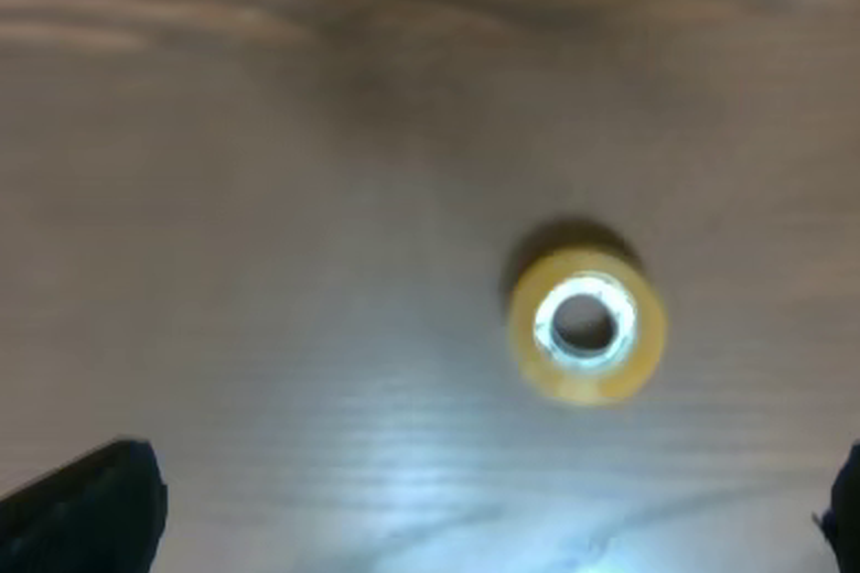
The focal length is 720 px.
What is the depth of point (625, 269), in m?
0.255
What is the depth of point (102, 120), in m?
0.265
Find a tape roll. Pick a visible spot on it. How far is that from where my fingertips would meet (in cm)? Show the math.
Where the fingertips would meet: at (479, 483), depth ≈ 9.5 cm
Tape roll: at (598, 373), depth ≈ 25.4 cm
Ahead = object depth − fingertip depth = 25.4 − 9.5 = 15.9 cm
Right of the fingertips ≈ 4.1 cm
Down from the fingertips ≈ 1.7 cm
Total distance = √(ahead² + right² + down²) = √(15.9² + 4.1² + 1.7²) = 16.5 cm
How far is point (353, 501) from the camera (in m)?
0.274
